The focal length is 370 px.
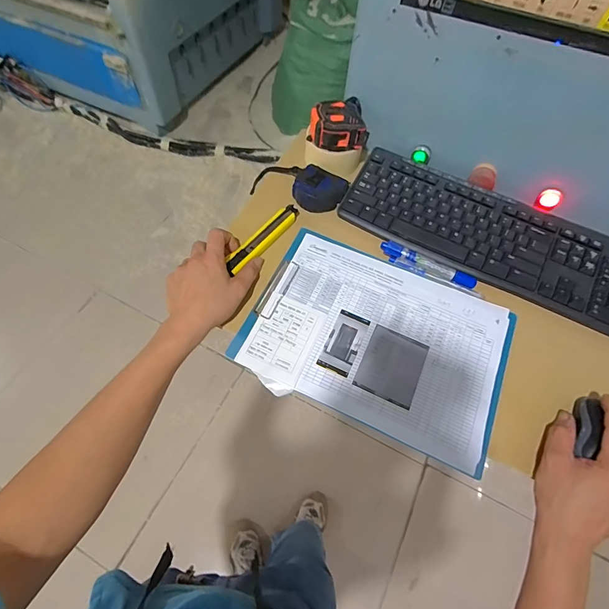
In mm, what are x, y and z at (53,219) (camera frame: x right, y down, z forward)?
(-1401, -471, 2000)

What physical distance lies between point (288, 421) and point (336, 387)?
3.695ft

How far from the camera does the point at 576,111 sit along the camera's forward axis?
1.553ft

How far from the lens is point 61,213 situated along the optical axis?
201.8 centimetres

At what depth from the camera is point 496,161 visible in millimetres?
557

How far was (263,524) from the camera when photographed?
4.392 feet

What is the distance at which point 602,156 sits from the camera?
497 mm

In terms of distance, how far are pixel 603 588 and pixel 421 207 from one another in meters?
1.692

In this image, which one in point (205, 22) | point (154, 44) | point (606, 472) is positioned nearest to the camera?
point (606, 472)

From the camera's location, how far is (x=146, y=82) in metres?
2.041

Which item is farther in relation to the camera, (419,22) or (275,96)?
(275,96)

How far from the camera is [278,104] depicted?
2210 mm

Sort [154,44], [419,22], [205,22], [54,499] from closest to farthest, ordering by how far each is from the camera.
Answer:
[54,499] → [419,22] → [154,44] → [205,22]

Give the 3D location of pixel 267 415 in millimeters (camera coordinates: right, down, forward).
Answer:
(-157, 459, 1509)

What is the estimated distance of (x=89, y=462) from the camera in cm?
33.3

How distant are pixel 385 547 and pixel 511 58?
1.428 m

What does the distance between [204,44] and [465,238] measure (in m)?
2.501

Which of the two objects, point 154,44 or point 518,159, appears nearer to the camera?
point 518,159

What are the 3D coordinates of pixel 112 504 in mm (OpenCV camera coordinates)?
(-678, 706, 1264)

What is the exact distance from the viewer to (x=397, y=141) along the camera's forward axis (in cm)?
60.4

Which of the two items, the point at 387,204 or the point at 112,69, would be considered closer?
the point at 387,204

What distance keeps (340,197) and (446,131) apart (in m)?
0.184

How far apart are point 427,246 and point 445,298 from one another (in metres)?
0.078
